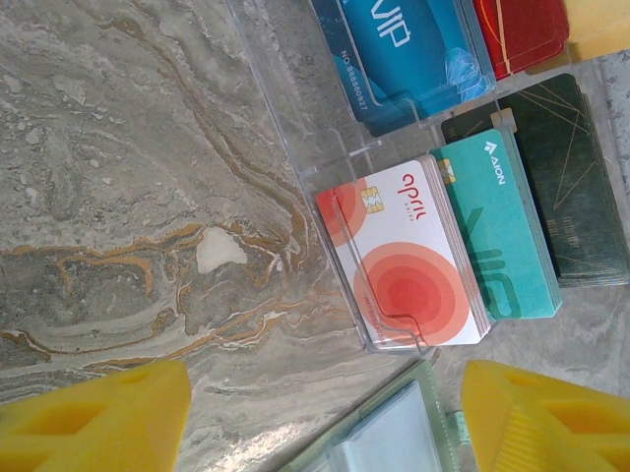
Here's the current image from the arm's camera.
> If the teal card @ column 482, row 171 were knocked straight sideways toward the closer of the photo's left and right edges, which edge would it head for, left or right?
right
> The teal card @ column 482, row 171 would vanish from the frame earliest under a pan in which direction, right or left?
left
